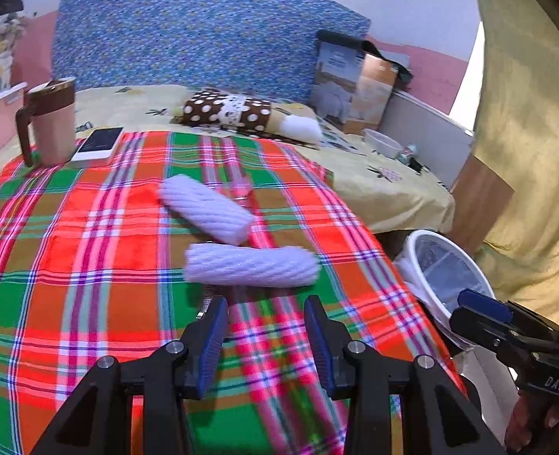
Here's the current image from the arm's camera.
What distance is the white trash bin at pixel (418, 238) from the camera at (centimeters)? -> Measured from the camera, the white trash bin at pixel (418, 238) is 38.6 centimeters away.
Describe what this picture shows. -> Black gripper jaws reach toward two rolled light-purple cloths on a table with a colorful plaid cover, with a bed and a white bin behind it.
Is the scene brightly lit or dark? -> The scene is brightly lit.
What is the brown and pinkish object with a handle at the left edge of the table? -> It looks like a mug or jug with a handle.
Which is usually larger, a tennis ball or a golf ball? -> A tennis ball
